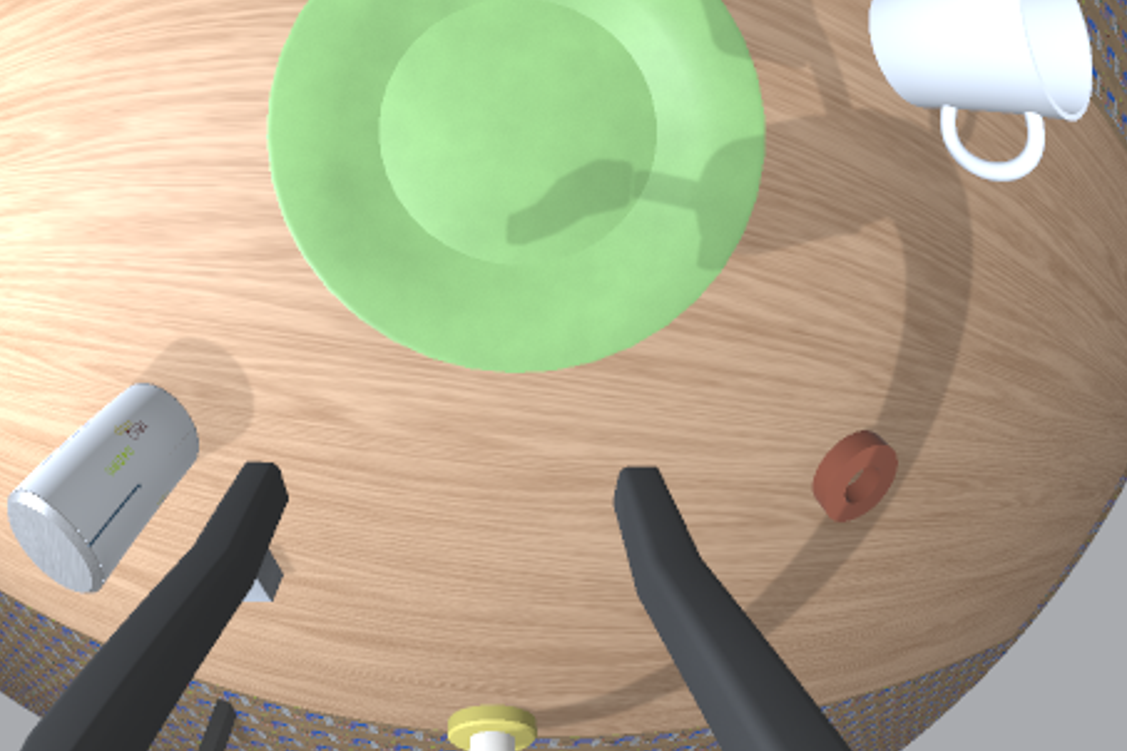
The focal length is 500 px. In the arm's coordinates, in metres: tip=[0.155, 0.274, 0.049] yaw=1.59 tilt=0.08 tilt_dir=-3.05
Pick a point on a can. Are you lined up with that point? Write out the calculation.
Can: at (103, 486)
Spot straight below the gripper: (470, 311)
Offset right in the picture ≈ -0.178 m
Offset up in the picture ≈ -0.058 m
Picture right, in the arm's axes = (cos(yaw), sin(yaw)) = (cos(1.59), sin(1.59)) = (-0.019, 1.000)
Picture up, in the arm's axes = (-sin(yaw), cos(yaw)) = (-1.000, -0.019)
Move = offset right × picture right + offset up × picture up = -0.178 × (-0.019, 1.000) + (-0.058) × (-1.000, -0.019) = (0.061, -0.177) m
Goal = tip + move = (0.155, 0.274) + (0.061, -0.177) = (0.216, 0.097) m
Distance to move = √(0.061² + (-0.177)²) = 0.187 m
Lined up (within 0.02 m)? 0.187 ≥ 0.02, so no
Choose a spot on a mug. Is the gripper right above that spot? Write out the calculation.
Mug: at (949, 73)
Spot straight below the gripper: (470, 311)
Offset right in the picture ≈ 0.227 m
Offset up in the picture ≈ 0.145 m
Picture right, in the arm's axes = (cos(yaw), sin(yaw)) = (cos(1.59), sin(1.59)) = (-0.019, 1.000)
Picture up, in the arm's axes = (-sin(yaw), cos(yaw)) = (-1.000, -0.019)
Move = offset right × picture right + offset up × picture up = 0.227 × (-0.019, 1.000) + 0.145 × (-1.000, -0.019) = (-0.149, 0.224) m
Goal = tip + move = (0.155, 0.274) + (-0.149, 0.224) = (0.006, 0.498) m
Distance to move = √((-0.149)² + 0.224²) = 0.269 m
Lined up (within 0.02 m)? 0.269 ≥ 0.02, so no
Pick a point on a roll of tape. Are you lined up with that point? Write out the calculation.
Roll of tape: at (867, 483)
Spot straight below the gripper: (470, 311)
Offset right in the picture ≈ 0.280 m
Offset up in the picture ≈ -0.119 m
Picture right, in the arm's axes = (cos(yaw), sin(yaw)) = (cos(1.59), sin(1.59)) = (-0.019, 1.000)
Picture up, in the arm's axes = (-sin(yaw), cos(yaw)) = (-1.000, -0.019)
Move = offset right × picture right + offset up × picture up = 0.280 × (-0.019, 1.000) + (-0.119) × (-1.000, -0.019) = (0.114, 0.282) m
Goal = tip + move = (0.155, 0.274) + (0.114, 0.282) = (0.269, 0.556) m
Distance to move = √(0.114² + 0.282²) = 0.304 m
Lined up (within 0.02 m)? 0.304 ≥ 0.02, so no
